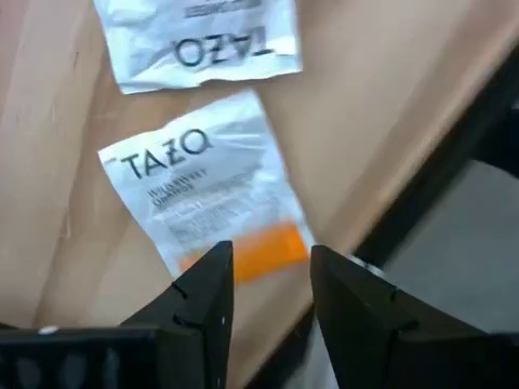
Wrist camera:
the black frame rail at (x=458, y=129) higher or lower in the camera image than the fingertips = higher
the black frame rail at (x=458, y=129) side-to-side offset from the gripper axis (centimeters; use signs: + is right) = +8
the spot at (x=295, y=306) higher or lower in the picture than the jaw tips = lower
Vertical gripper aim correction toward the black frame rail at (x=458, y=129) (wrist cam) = up
